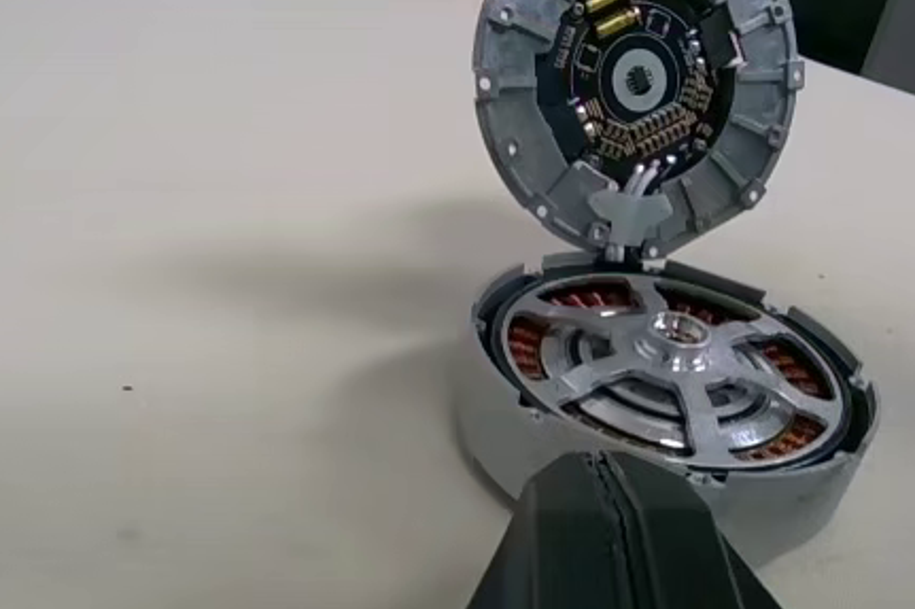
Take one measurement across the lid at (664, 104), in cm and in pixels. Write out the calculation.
Physical size ≈ 7.3 cm
Endpoints: (477, 88), (790, 116)
Size in pixels = √((790 − 477)² + (116 − 88)²) = 314 px
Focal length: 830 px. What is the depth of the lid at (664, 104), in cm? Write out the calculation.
Distance from the camera = focal length × physical size / size in pixels = 830 × 7.3 / 314 = 19.3 cm
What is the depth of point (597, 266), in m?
0.210
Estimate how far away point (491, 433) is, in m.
0.170
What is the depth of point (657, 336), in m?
0.187
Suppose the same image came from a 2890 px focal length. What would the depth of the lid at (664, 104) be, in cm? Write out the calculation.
Distance from the camera = focal length × physical size / size in pixels = 2890 × 7.3 / 314 = 67.2 cm
